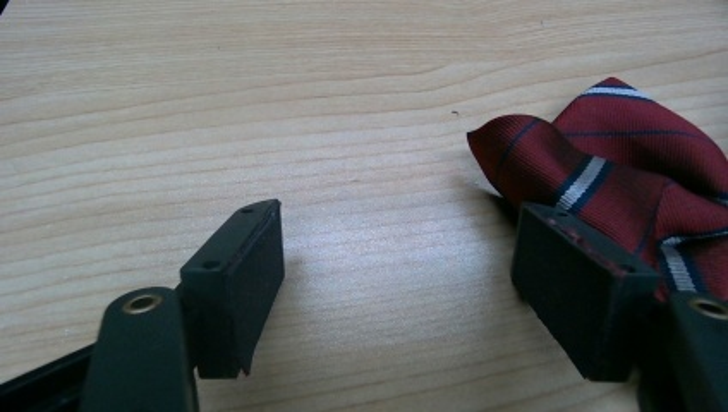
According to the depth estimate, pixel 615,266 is 6.3 centimetres from the camera.
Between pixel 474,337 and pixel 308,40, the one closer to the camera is pixel 474,337.
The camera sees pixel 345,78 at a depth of 14.6 centimetres.
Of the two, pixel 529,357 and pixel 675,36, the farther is pixel 675,36.
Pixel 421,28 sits 16.1 centimetres from the camera.
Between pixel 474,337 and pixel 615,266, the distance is 4.6 centimetres.
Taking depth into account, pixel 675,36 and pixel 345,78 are 14.3 centimetres apart.
